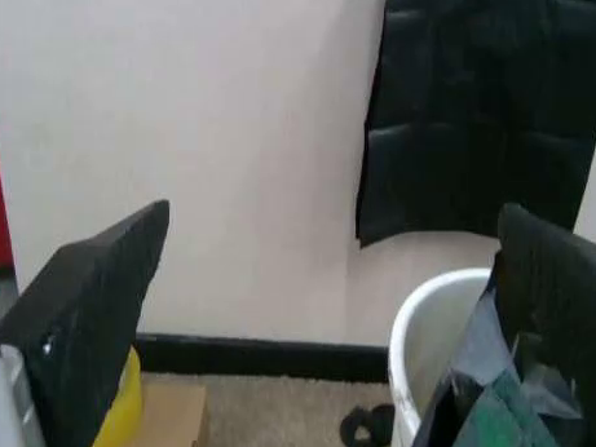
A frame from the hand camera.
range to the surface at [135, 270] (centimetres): 10.1
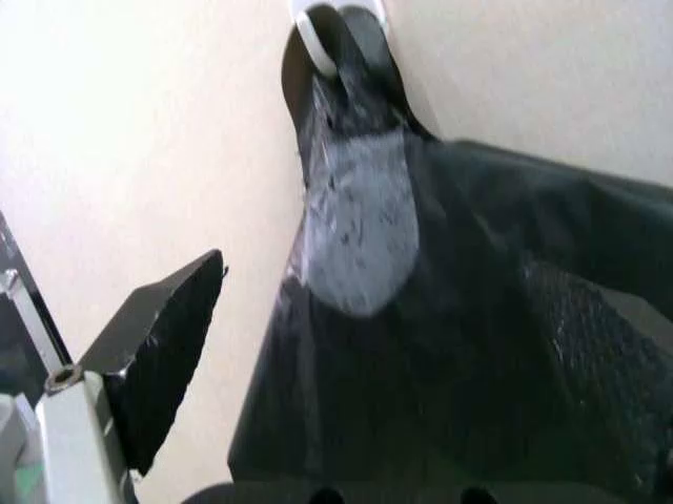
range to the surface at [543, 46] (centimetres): 15.0
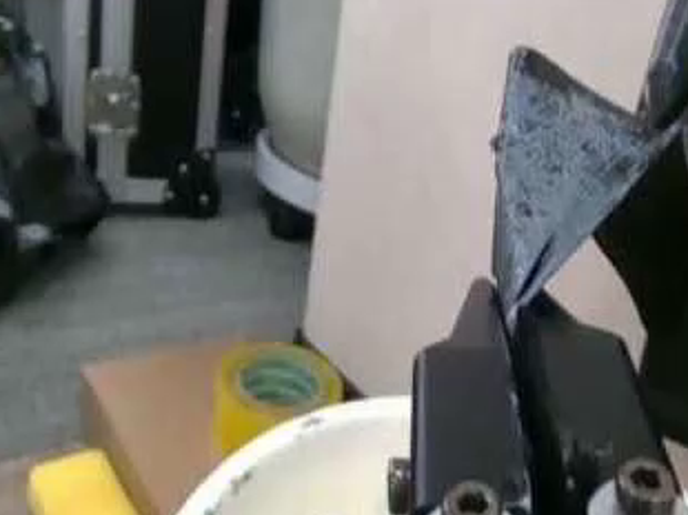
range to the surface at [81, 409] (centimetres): 77.1
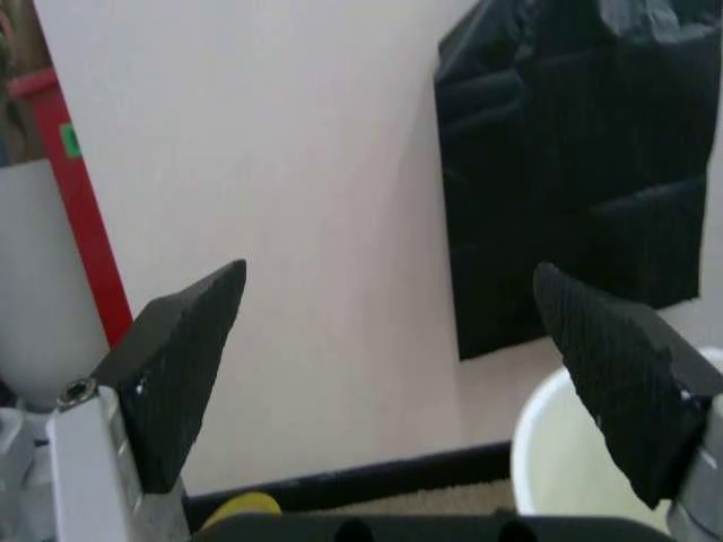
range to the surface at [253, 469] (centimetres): 59.7
